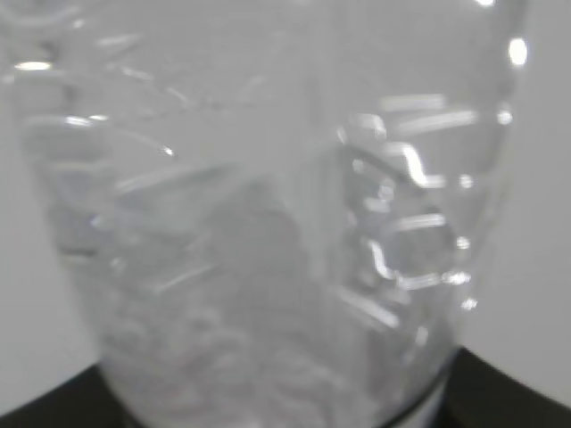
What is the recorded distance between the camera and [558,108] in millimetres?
250

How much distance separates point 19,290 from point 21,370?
2.25 inches

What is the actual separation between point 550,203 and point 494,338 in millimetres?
78

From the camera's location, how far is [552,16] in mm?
263

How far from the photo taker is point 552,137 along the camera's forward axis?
0.810 feet

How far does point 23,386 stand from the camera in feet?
1.026

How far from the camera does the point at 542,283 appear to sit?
23.0 cm

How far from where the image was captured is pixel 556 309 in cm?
22.5

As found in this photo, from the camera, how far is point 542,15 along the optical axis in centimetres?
26.4

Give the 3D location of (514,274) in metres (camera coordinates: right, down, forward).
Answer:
(0.121, 0.041, 0.235)

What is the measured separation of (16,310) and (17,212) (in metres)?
0.071

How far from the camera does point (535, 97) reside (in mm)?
254

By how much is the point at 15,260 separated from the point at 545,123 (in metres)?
0.363

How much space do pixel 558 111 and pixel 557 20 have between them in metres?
0.059

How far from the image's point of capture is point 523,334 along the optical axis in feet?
0.747

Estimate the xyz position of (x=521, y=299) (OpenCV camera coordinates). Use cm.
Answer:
(12.3, 5.3, 23.2)

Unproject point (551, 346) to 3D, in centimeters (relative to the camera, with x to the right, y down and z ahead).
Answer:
(13.2, 7.5, 22.1)
